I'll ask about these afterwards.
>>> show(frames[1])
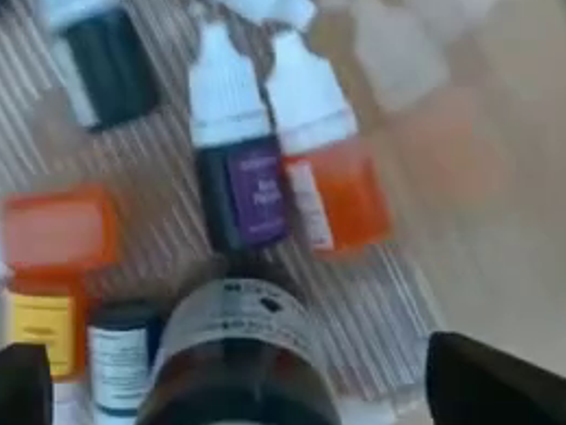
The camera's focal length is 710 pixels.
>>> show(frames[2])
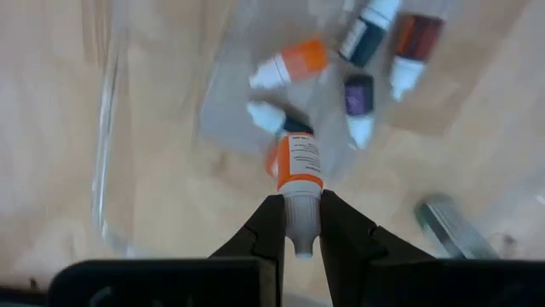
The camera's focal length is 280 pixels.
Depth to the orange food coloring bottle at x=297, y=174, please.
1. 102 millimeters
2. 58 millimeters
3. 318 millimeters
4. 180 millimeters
1

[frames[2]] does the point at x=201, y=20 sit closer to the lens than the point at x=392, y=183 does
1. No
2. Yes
2

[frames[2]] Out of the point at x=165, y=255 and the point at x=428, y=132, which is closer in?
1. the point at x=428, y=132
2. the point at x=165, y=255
1

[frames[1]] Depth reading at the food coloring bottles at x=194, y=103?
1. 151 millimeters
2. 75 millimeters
1

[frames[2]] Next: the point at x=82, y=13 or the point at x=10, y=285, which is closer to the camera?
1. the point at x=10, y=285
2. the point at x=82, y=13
2

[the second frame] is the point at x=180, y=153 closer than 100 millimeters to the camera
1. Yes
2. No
2

